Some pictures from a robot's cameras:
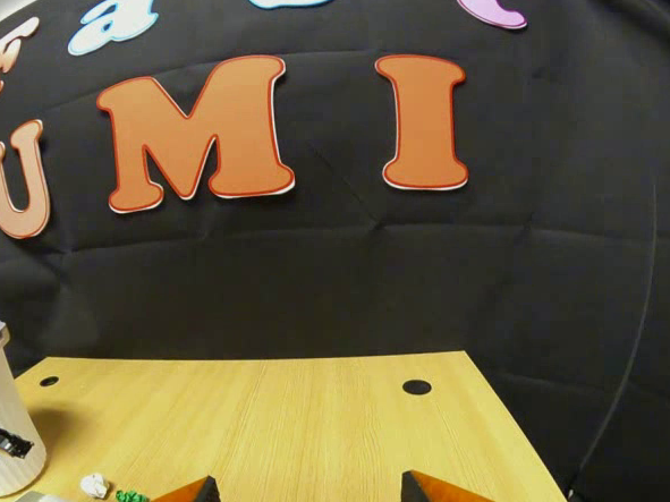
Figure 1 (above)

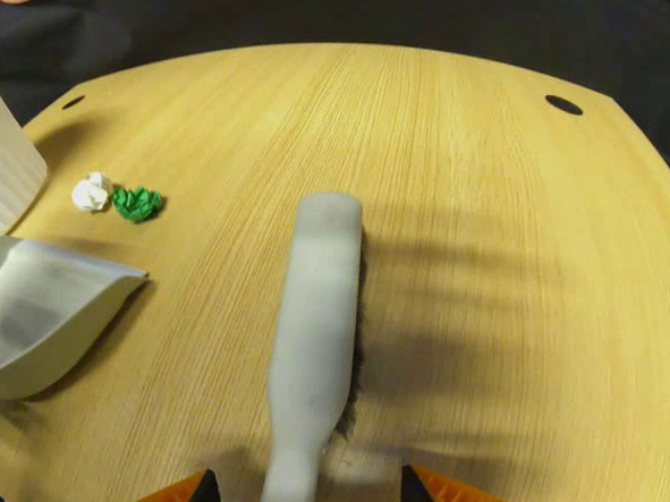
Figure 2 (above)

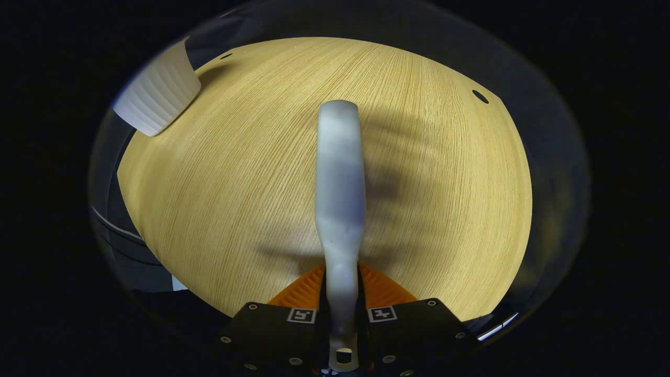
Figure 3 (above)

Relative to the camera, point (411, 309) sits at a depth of 6.1cm.
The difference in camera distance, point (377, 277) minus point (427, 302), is 4.3cm.
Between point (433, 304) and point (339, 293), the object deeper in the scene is point (339, 293).
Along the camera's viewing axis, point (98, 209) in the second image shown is 27.6cm out.
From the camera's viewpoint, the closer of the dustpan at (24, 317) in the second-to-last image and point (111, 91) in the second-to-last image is the dustpan at (24, 317) in the second-to-last image.
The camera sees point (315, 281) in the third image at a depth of 10.5cm.
